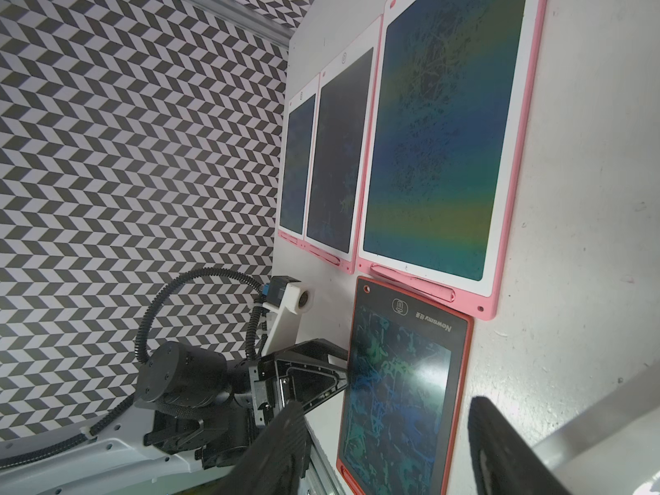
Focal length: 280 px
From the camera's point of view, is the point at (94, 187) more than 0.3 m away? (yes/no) Yes.
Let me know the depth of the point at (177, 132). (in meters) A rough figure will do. 0.65
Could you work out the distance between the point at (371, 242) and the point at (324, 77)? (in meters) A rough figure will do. 0.29
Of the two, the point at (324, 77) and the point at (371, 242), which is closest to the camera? point at (371, 242)
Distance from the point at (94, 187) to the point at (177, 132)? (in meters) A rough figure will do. 0.19
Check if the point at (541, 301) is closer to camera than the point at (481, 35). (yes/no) Yes.
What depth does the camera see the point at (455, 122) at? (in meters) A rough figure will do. 0.21
